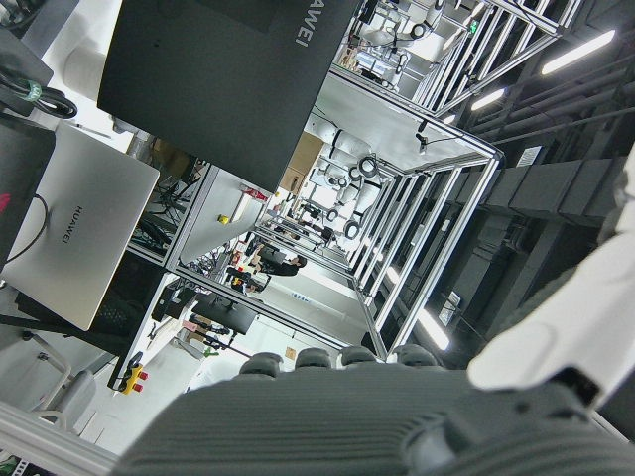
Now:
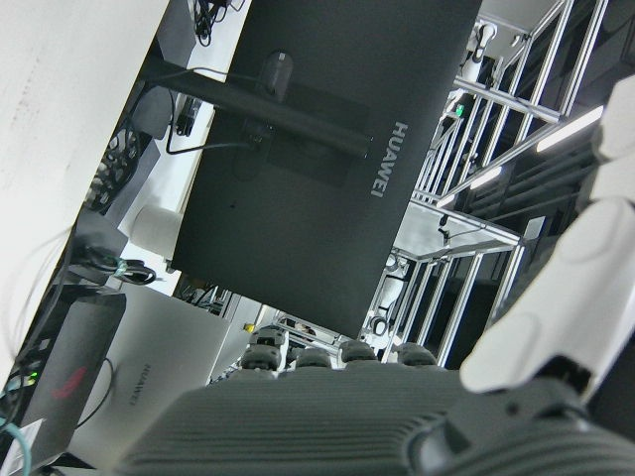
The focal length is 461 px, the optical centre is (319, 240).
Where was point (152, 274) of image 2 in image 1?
[73, 108]
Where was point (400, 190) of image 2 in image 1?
[326, 41]
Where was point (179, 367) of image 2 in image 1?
[108, 211]
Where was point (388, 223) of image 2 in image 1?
[311, 75]
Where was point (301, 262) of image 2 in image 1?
[223, 109]
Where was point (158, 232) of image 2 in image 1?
[90, 74]
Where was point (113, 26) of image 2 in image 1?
out of view
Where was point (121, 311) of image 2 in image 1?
[49, 148]
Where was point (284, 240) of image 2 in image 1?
[207, 85]
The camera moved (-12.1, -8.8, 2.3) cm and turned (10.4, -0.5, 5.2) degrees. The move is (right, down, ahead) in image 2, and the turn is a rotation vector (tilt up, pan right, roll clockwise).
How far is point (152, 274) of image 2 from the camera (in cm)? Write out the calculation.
Match in image 1: (73, 108)
Lens distortion: small
Without the rotation = (73, 108) rotated by (-10.4, 0.5, -5.2) degrees = (79, 217)
Disparity in x = 79 - 152 = -73 px
Pixels from centre = 79 - 319 = -240 px
Depth = (focal length * move right - pixels from centre * move ahead) / disparity = (461 * (-12.1) - (-240) * 2.3) / (-73) = (-5578.1 - (-552)) / (-73) = -5026.1 / (-73) = 68.9 cm
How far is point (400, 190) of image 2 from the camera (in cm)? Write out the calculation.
Match in image 1: (326, 41)
Lens distortion: small
Without the rotation = (326, 41) rotated by (-10.4, 0.5, -5.2) degrees = (316, 134)
Disparity in x = 316 - 400 = -84 px
Pixels from centre = 316 - 319 = -3 px
Depth = (focal length * move right - pixels from centre * move ahead) / disparity = (461 * (-12.1) - (-3) * 2.3) / (-84) = (-5578.1 - (-6.9)) / (-84) = -5571.2 / (-84) = 66.3 cm
